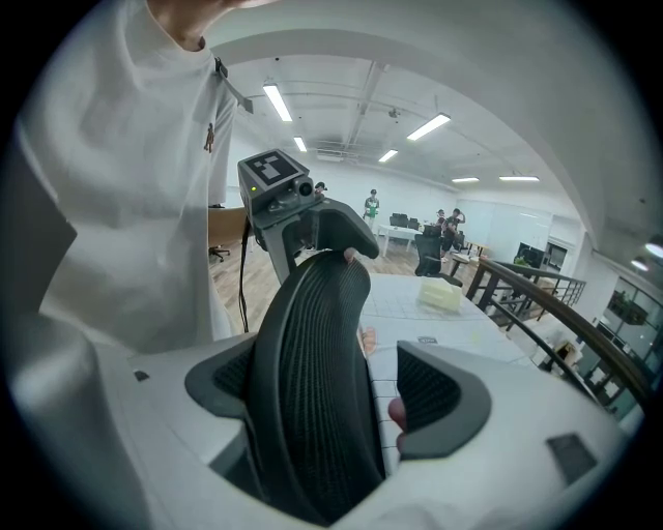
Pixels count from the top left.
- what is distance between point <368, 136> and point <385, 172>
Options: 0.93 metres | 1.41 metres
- 1.41 metres
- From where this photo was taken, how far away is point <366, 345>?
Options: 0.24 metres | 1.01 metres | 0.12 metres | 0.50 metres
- 0.50 metres
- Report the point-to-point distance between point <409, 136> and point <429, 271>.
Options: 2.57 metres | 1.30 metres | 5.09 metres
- 2.57 metres
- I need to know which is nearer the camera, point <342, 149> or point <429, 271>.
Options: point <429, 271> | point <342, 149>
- point <429, 271>
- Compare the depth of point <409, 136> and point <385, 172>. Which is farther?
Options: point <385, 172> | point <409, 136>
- point <385, 172>
